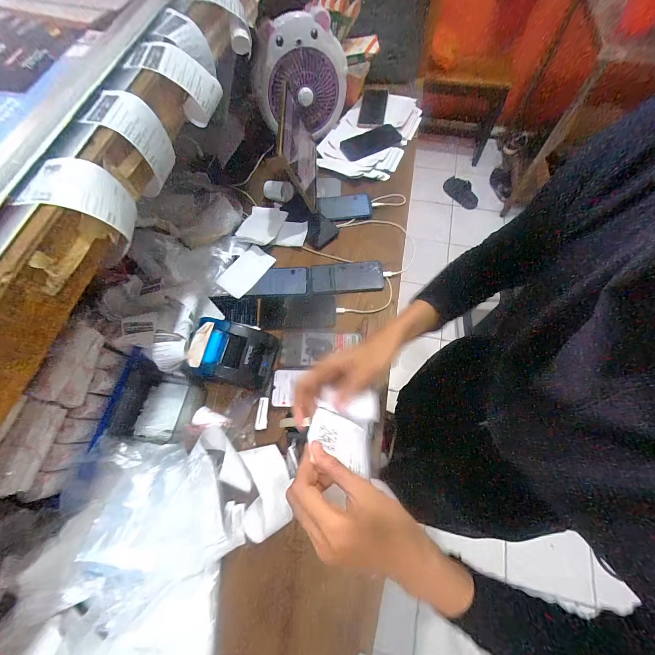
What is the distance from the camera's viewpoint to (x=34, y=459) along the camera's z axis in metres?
0.413

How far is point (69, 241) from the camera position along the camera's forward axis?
0.280 meters

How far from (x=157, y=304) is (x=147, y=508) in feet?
1.142

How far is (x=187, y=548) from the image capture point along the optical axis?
1.443 feet

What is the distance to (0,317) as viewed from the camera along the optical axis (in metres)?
0.236

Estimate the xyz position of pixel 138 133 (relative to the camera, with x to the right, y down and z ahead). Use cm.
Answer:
(-20.6, -21.1, 32.4)

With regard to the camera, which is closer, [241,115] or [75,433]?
[75,433]

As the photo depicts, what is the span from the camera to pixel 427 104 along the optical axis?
3.508 ft

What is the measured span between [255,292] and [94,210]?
0.396 m

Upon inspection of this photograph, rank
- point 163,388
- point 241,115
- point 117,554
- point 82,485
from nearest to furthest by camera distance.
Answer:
point 117,554, point 82,485, point 163,388, point 241,115

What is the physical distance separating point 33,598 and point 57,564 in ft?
0.130

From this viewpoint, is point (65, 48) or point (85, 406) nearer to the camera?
point (65, 48)

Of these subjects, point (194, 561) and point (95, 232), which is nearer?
point (95, 232)

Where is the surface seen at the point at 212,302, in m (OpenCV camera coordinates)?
(-0.249, -0.054, 0.644)

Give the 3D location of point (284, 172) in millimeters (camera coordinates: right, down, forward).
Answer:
(-133, -477, 911)

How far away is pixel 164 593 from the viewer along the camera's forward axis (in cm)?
40.7

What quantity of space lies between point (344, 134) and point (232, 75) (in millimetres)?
397

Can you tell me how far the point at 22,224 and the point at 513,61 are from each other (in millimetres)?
1520

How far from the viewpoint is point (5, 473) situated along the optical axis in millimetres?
380

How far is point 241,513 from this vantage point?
48.5cm

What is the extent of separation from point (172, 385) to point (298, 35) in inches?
31.47

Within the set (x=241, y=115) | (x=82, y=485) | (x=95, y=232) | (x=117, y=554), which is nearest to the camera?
(x=95, y=232)

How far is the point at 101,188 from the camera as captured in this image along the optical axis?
0.952ft
